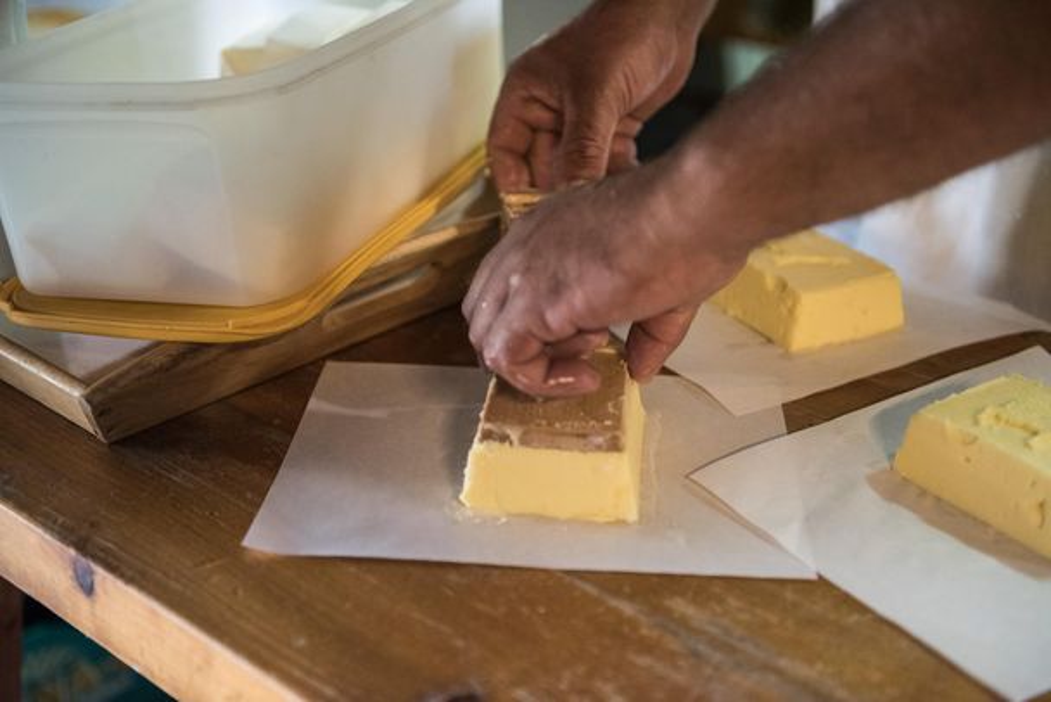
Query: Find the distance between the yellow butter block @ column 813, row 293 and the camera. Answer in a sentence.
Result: The range from the camera to the yellow butter block @ column 813, row 293 is 97.3 cm.
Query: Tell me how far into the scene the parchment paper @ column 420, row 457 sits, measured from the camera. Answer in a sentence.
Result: The camera sees the parchment paper @ column 420, row 457 at a depth of 88.6 cm.
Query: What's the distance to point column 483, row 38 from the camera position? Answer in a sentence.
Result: By my estimate, point column 483, row 38 is 105.2 cm from the camera.
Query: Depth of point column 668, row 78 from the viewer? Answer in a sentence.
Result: Seen from the camera, point column 668, row 78 lies at a depth of 103.0 cm.
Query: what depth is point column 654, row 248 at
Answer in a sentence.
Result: From the viewpoint of this photo, point column 654, row 248 is 75.2 cm away.
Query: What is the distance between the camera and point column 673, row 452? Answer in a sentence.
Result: Measured from the camera, point column 673, row 452 is 88.9 cm away.
